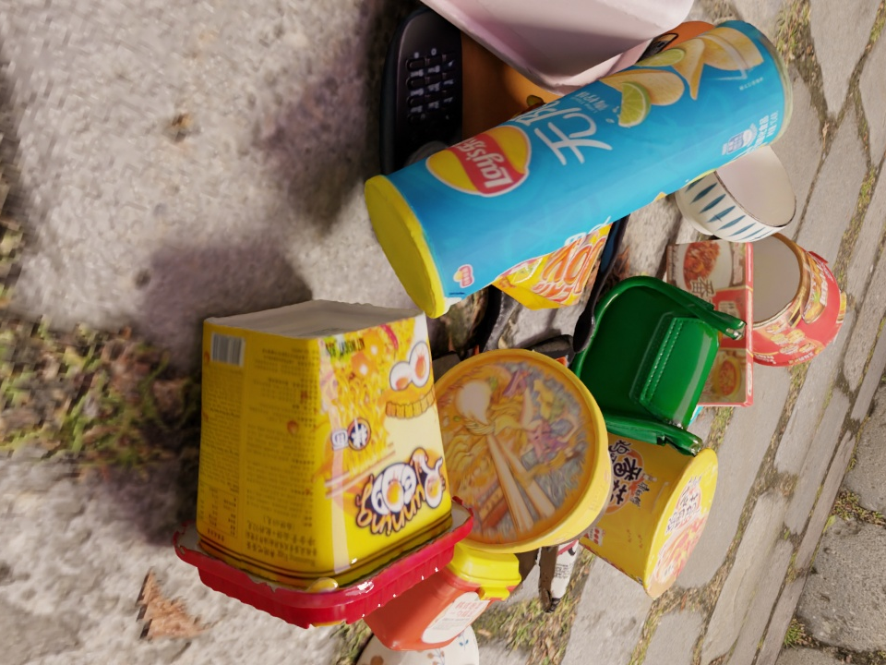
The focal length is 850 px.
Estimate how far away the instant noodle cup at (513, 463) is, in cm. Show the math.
Edge pixels: (523, 349), (523, 552)
Physical span parallel to the image plane ~ 12.9 cm
Span in pixels = 552 - 349 = 203 px
Distance from the camera = focal length * physical span / span in pixels = 850 * 12.9 / 203 = 54.0 cm
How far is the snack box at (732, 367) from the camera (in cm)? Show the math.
Edge pixels: (708, 240), (710, 407)
Physical span parallel to the image plane ~ 15.4 cm
Span in pixels = sqrt((710 - 708)**2 + (407 - 240)**2) = 167 px
Distance from the camera = focal length * physical span / span in pixels = 850 * 15.4 / 167 = 78.4 cm
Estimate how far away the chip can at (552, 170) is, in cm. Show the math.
Edge pixels: (387, 256), (781, 59)
Physical span parallel to the image plane ~ 21.9 cm
Span in pixels = sqrt((781 - 387)**2 + (256 - 59)**2) = 441 px
Distance from the camera = focal length * physical span / span in pixels = 850 * 21.9 / 441 = 42.2 cm
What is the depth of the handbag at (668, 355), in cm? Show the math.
Edge pixels: (677, 287), (623, 436)
Physical span parallel to the image plane ~ 13.1 cm
Span in pixels = sqrt((677 - 623)**2 + (436 - 287)**2) = 158 px
Distance from the camera = focal length * physical span / span in pixels = 850 * 13.1 / 158 = 70.5 cm
